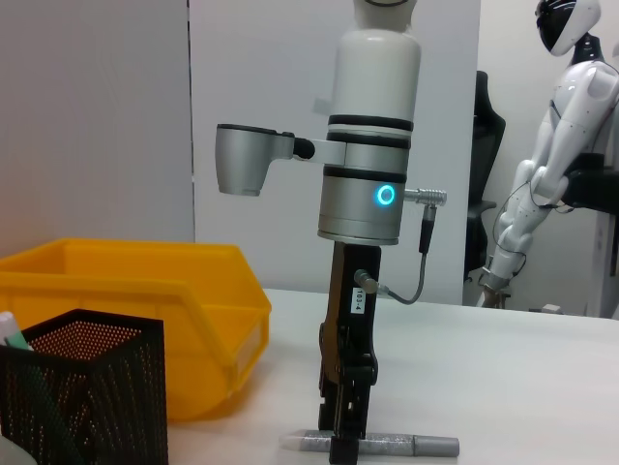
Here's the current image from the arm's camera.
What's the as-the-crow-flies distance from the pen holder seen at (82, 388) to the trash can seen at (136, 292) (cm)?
13 centimeters.
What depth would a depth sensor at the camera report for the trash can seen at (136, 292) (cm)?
45 centimeters.
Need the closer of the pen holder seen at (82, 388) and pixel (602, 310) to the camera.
The pen holder seen at (82, 388).
